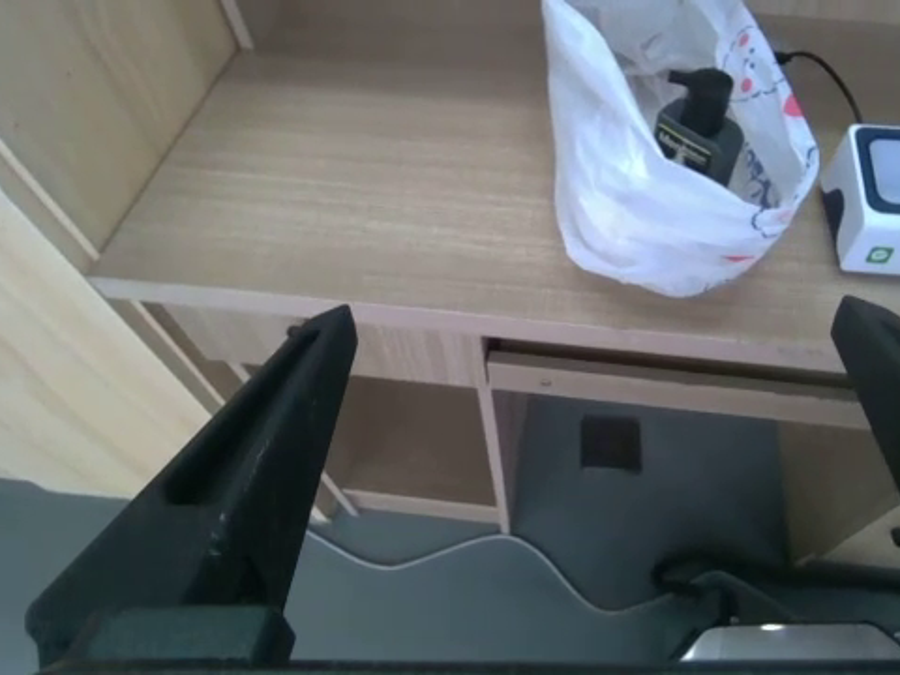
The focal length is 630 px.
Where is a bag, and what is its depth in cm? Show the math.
Pixel: (666, 231)
Edge pixels: (556, 152), (810, 135)
Apparent size = √((810 - 556)² + (152 - 135)²) = 255 px
True size ≈ 19.3 cm
Depth = focal length · true size / apparent size = 630 · 19.3 / 255 = 47.7 cm
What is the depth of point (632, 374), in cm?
57.1
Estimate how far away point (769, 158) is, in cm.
49.5
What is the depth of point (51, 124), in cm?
45.8
